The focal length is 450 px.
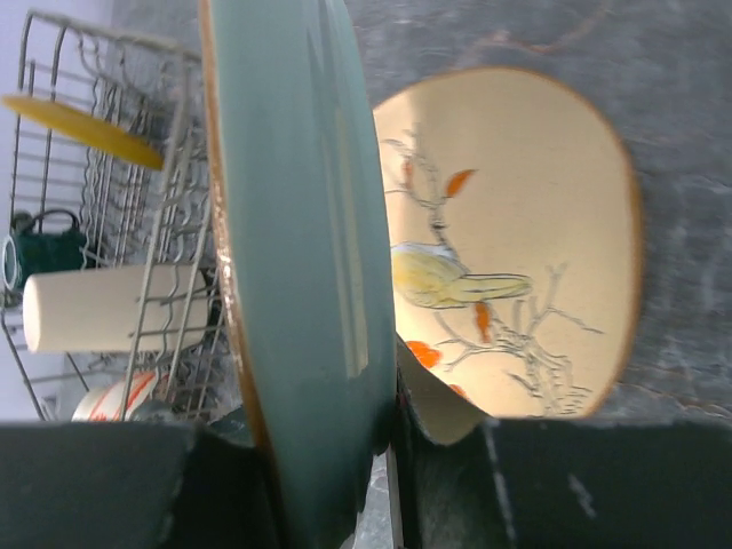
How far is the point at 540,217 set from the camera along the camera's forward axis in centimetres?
21.8

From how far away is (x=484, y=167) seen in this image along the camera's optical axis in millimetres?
237

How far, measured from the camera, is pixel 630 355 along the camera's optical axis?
7.95 inches

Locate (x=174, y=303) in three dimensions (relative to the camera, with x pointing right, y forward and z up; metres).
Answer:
(-0.166, 0.389, -0.025)

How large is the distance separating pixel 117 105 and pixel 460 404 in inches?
25.96

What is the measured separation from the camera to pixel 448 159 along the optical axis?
0.251 m

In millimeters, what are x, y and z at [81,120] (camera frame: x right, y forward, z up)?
(-250, 392, 137)

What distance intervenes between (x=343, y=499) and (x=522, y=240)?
0.176 m

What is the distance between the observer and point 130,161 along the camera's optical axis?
428 mm

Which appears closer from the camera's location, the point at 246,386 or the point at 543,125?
the point at 246,386

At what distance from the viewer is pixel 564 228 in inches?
8.20

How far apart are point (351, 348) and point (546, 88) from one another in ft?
0.596

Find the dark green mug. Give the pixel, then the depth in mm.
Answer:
[44,239], 596 mm

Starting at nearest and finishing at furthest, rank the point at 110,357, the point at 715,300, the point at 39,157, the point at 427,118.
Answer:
1. the point at 715,300
2. the point at 427,118
3. the point at 110,357
4. the point at 39,157

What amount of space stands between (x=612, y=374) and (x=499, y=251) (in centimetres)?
8.1

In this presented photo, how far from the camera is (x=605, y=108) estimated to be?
0.210 meters

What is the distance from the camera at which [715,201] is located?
7.18 inches
